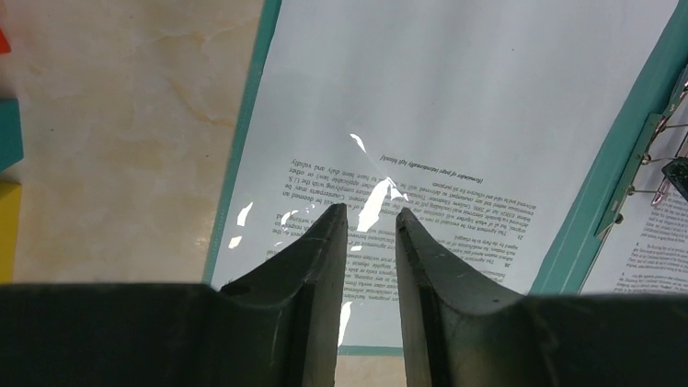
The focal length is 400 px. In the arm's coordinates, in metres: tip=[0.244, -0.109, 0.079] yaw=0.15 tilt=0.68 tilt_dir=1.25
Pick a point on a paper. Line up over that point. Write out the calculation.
Paper: at (457, 56)
Spot straight below the gripper: (324, 170)
Gap right in the picture: about 0.073 m
Gap up in the picture: about 0.058 m
Picture right, in the arm's axes = (cos(yaw), sin(yaw)) = (cos(0.15), sin(0.15)) = (0.989, 0.149)
Picture up, in the arm's axes = (-sin(yaw), cos(yaw)) = (-0.149, 0.989)
Move = gap right * picture right + gap up * picture up = 0.073 * (0.989, 0.149) + 0.058 * (-0.149, 0.989) = (0.064, 0.068) m
Target = tip + move = (0.244, -0.109) + (0.064, 0.068) = (0.308, -0.041) m
Length of the move = sqrt(0.064^2 + 0.068^2) = 0.093 m
Lined up before the move (within 0.02 m)? 0.093 >= 0.02, so no
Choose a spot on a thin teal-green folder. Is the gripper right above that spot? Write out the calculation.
Thin teal-green folder: at (574, 249)
Spot straight below the gripper: (324, 170)
Gap right in the picture: about 0.184 m
Gap up in the picture: about -0.078 m
Picture right, in the arm's axes = (cos(yaw), sin(yaw)) = (cos(0.15), sin(0.15)) = (0.989, 0.149)
Picture up, in the arm's axes = (-sin(yaw), cos(yaw)) = (-0.149, 0.989)
Move = gap right * picture right + gap up * picture up = 0.184 * (0.989, 0.149) + (-0.078) * (-0.149, 0.989) = (0.194, -0.050) m
Target = tip + move = (0.244, -0.109) + (0.194, -0.050) = (0.438, -0.159) m
Length of the move = sqrt(0.194^2 + (-0.050)^2) = 0.200 m
Lined up (within 0.02 m)? 0.200 >= 0.02, so no
